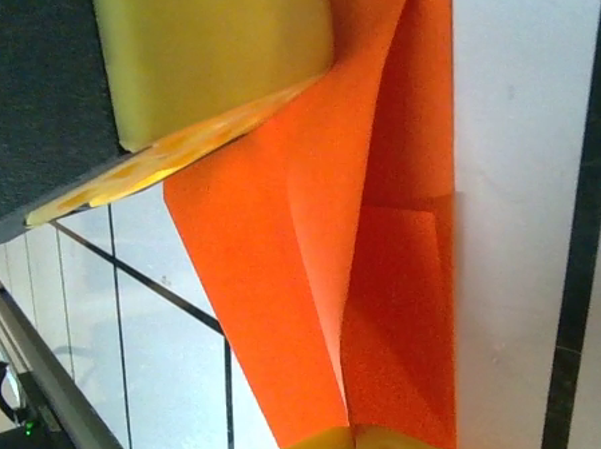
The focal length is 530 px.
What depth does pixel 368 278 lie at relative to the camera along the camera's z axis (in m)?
0.10

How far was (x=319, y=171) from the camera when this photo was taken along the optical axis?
0.10 metres

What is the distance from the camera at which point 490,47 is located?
0.252ft

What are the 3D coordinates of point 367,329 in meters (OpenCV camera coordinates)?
(0.013, 0.020, 0.098)

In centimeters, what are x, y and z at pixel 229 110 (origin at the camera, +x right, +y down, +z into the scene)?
(-1.1, -1.7, 8.4)

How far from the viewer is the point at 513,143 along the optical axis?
0.246 feet

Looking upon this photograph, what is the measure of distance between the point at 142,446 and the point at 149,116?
0.665ft

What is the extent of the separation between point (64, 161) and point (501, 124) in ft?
0.21

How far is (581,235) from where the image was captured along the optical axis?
6.8 centimetres

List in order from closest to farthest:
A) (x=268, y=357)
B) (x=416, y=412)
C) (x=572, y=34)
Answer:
(x=572, y=34)
(x=416, y=412)
(x=268, y=357)

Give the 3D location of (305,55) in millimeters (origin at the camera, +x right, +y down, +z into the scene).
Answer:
(1, -28, 90)

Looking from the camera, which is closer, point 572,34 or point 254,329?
point 572,34

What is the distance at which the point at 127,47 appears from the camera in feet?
0.24

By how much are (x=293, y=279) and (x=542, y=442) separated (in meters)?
0.06

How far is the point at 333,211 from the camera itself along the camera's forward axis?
0.326ft

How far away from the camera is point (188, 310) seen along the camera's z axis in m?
0.18

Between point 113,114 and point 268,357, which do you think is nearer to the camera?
point 113,114

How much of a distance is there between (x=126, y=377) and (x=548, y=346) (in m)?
0.21

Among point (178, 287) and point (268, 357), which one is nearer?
point (268, 357)

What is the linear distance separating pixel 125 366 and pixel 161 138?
0.19 m

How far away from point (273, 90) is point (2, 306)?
2.014ft

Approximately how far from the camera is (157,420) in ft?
0.71

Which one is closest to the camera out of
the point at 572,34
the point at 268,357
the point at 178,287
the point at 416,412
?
the point at 572,34
